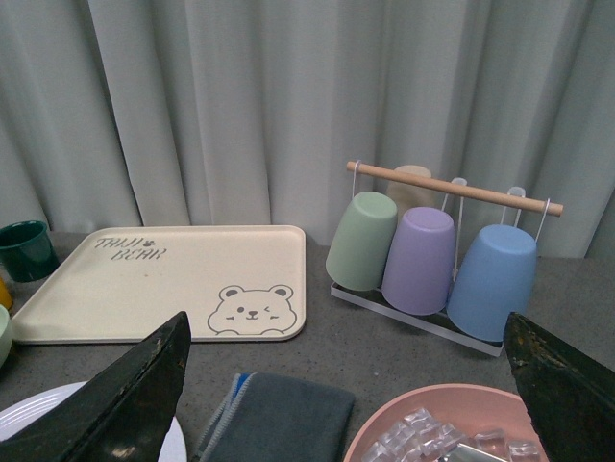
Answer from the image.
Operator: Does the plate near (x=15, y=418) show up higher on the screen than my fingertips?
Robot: No.
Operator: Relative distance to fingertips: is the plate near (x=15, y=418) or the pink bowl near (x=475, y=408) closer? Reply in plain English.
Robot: It's the pink bowl that's closer.
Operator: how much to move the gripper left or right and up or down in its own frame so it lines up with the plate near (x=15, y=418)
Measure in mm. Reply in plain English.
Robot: You'd move 280 millimetres to the left and 254 millimetres down.
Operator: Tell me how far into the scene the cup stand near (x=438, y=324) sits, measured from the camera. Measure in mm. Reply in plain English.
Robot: 470 millimetres, roughly.
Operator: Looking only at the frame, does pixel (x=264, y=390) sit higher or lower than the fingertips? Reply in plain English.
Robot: In the frame, pixel (x=264, y=390) appears lower than the fingertips.
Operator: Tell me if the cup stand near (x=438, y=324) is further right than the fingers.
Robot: Yes
